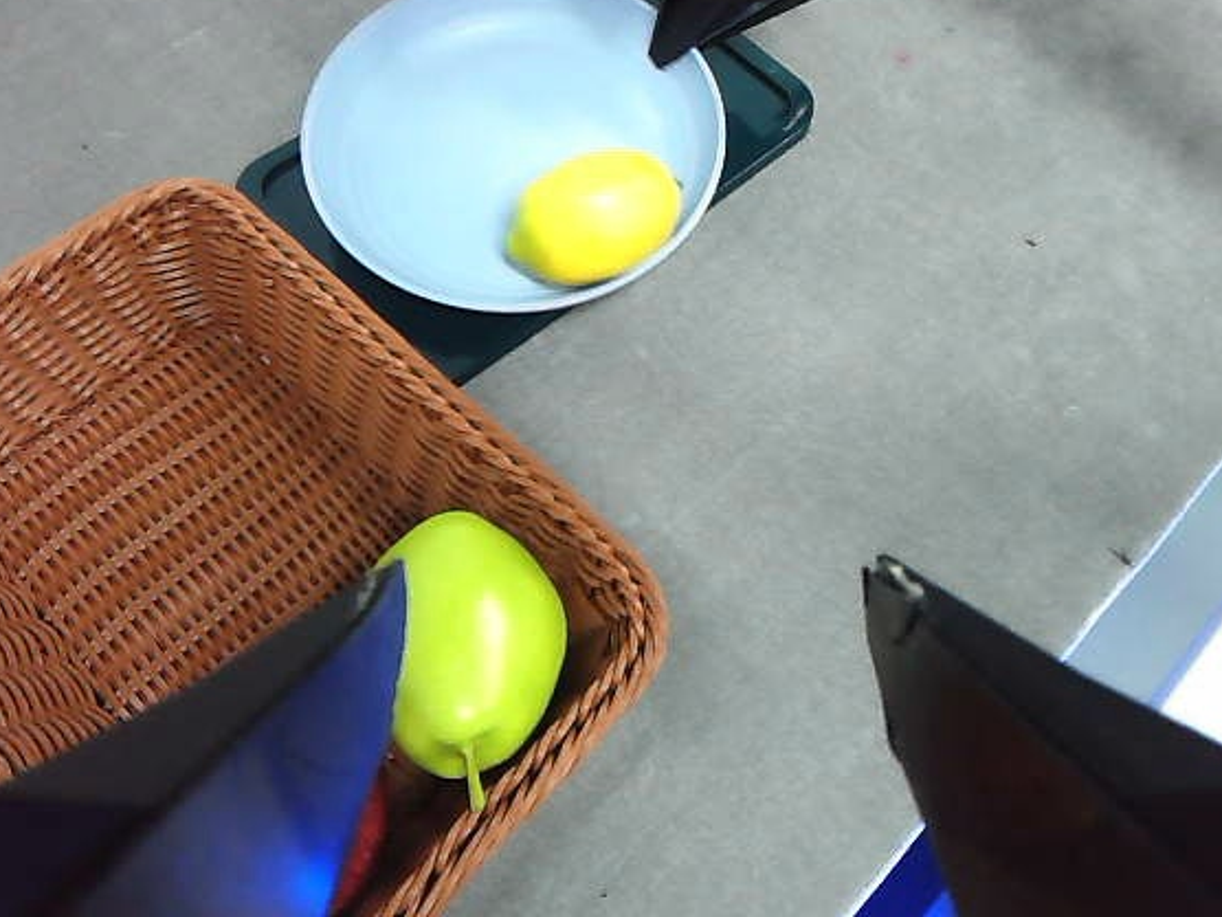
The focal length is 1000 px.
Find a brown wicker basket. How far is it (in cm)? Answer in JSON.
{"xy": [121, 458], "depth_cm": 41.7}
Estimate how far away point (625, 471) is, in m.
0.432
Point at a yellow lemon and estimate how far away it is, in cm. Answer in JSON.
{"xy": [596, 216], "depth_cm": 42.7}
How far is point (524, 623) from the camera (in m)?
0.324
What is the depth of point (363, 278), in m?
0.469
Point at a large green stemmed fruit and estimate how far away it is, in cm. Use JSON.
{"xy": [473, 632], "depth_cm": 31.5}
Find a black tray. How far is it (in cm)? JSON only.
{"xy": [768, 106], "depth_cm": 53.3}
